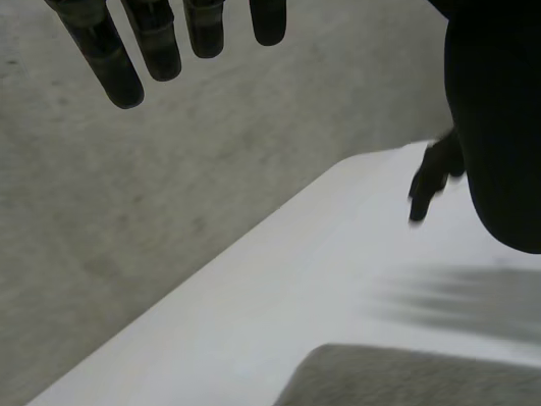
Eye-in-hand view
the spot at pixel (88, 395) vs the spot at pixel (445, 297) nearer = spot at pixel (445, 297)
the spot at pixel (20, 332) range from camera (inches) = 22.2
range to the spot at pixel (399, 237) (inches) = 20.6
